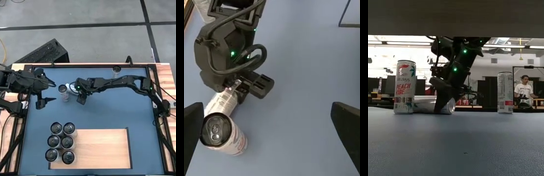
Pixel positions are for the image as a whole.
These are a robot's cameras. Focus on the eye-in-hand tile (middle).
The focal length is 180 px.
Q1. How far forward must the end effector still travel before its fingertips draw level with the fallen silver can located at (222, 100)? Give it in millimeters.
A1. 245

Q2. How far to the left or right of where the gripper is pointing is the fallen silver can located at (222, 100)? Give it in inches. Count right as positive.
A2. -2.9

